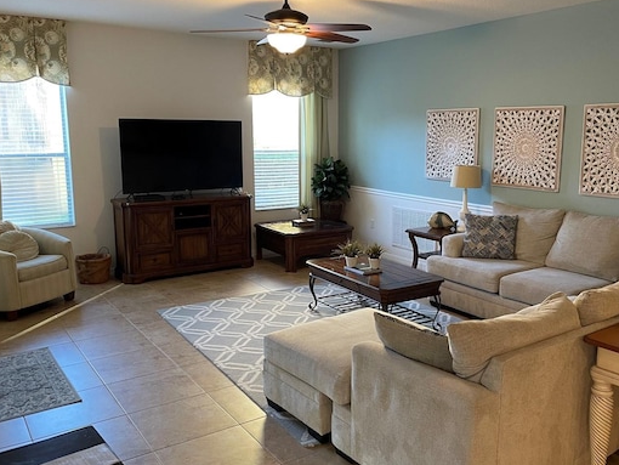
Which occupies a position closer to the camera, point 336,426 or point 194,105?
point 336,426

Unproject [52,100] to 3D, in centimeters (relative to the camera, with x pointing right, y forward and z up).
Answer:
(-269, 622, 139)

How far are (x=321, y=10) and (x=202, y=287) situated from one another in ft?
9.97

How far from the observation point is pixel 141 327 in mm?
4975

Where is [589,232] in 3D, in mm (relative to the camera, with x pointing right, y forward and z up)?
(2297, 4635, 0)

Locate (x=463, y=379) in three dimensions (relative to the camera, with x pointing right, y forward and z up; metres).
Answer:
(0.60, 2.24, -0.58)

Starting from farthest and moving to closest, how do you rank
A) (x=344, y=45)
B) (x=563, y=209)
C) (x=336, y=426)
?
(x=344, y=45)
(x=563, y=209)
(x=336, y=426)

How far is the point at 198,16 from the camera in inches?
219

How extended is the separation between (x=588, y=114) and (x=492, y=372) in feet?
11.7

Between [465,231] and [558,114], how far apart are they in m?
1.34

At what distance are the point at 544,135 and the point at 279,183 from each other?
3.54 meters

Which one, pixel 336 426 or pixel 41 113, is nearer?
pixel 336 426

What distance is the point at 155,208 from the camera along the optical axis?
631 cm

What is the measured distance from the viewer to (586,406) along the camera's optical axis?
101 inches

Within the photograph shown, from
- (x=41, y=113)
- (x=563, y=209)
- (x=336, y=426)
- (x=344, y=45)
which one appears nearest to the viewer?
(x=336, y=426)

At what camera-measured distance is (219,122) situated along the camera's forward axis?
6730mm

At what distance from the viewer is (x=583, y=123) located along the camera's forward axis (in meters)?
4.93

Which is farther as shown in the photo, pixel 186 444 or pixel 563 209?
pixel 563 209

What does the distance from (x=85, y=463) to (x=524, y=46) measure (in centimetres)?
504

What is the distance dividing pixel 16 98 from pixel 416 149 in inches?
170

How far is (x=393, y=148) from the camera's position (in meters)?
7.07

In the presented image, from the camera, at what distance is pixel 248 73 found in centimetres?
715

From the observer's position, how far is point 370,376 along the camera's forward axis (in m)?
2.59
